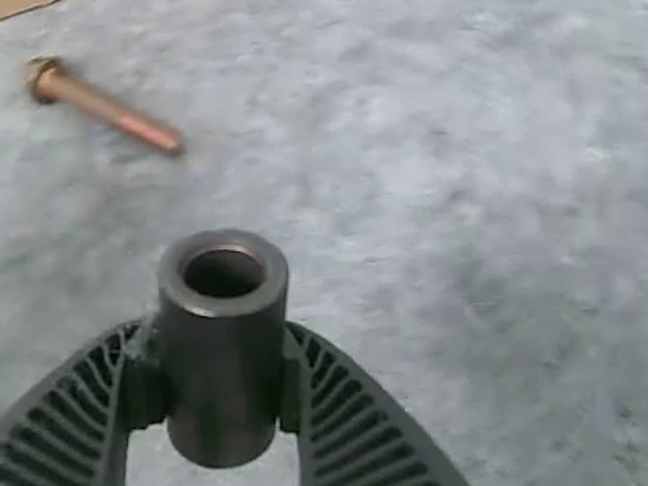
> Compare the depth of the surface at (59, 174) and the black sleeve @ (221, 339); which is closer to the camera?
The black sleeve @ (221, 339).
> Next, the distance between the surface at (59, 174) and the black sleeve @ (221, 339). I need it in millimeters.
204 mm.
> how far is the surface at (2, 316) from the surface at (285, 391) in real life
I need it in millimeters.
178 mm.
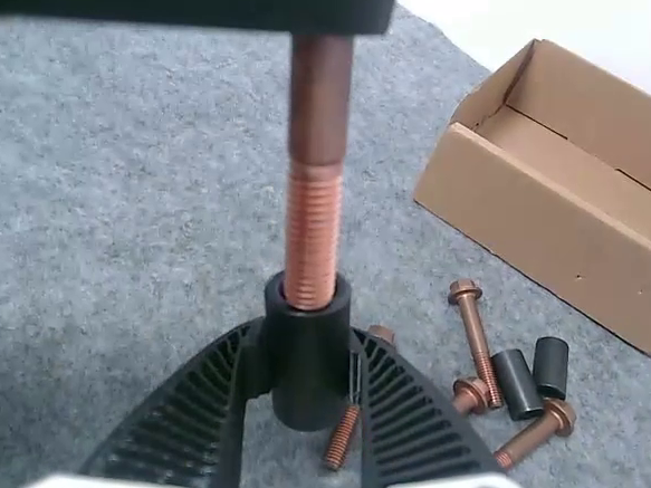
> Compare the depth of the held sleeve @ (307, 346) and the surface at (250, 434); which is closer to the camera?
The held sleeve @ (307, 346).
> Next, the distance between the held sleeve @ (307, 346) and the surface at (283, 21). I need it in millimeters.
67 mm.
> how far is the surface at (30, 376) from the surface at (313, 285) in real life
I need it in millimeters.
180 mm.
